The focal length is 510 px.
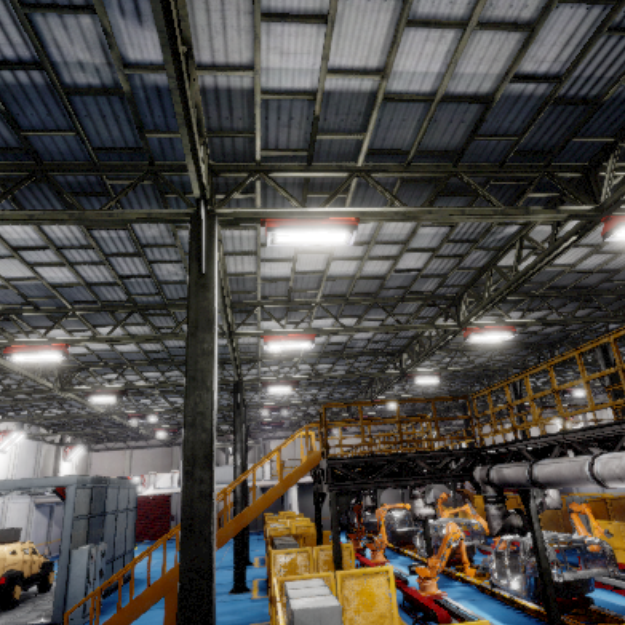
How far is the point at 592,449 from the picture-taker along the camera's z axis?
978 cm

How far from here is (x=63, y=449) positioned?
4375 cm

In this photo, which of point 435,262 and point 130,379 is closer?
point 435,262

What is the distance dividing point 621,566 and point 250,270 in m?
14.7

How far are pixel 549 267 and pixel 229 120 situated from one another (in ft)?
36.8

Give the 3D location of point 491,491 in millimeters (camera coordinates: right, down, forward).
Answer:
(4130, 4045, 12098)

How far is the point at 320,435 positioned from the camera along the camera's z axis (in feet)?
48.9

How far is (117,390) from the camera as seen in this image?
2268cm

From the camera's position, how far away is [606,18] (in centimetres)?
653

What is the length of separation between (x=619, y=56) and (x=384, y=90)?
11.6 feet

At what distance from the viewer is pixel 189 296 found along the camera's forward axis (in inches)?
324

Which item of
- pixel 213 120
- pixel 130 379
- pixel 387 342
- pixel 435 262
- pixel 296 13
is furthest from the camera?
pixel 130 379

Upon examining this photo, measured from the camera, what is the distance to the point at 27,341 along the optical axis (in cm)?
1547

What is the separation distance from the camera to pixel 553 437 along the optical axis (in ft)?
33.3

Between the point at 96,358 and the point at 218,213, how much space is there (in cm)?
1559

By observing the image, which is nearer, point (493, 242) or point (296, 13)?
point (296, 13)

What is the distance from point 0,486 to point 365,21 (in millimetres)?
19167

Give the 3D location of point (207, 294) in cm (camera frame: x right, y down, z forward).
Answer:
(-169, -32, 825)

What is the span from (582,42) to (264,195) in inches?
243

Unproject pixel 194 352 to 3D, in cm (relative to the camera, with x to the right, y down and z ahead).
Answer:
(-180, 57, 795)

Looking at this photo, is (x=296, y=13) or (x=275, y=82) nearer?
(x=296, y=13)

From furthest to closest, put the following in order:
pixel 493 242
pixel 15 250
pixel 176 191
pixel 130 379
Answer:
pixel 130 379 > pixel 493 242 > pixel 15 250 > pixel 176 191

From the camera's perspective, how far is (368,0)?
20.1 feet
